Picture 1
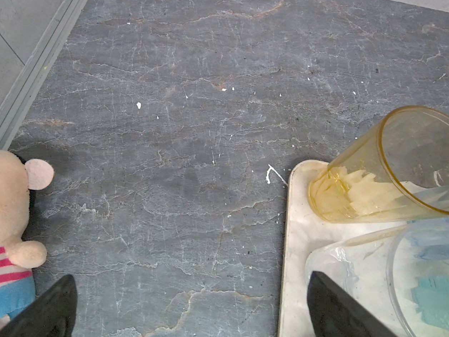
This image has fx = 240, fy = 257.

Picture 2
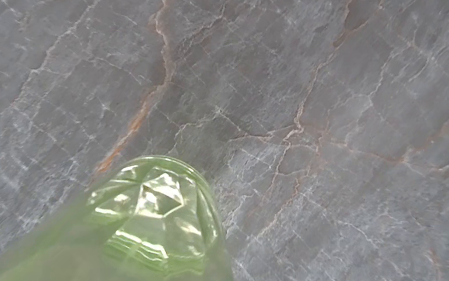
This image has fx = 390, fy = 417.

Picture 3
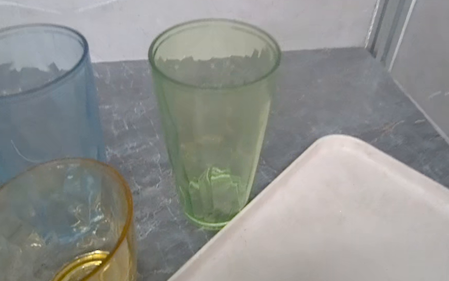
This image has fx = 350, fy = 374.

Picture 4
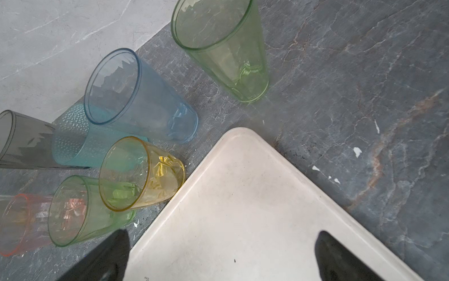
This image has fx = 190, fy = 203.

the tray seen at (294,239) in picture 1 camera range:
30.5 cm.
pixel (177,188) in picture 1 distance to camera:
30.1 cm.
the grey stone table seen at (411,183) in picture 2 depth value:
22.4 cm.
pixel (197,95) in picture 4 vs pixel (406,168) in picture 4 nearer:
Pixel (406,168) in picture 4.
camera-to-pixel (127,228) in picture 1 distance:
27.7 cm.
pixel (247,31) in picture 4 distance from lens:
16.0 cm.
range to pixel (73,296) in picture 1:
9.1 cm.
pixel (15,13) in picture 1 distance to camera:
32.4 cm.
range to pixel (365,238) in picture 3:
28.5 cm.
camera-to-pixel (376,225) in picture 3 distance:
29.3 cm.
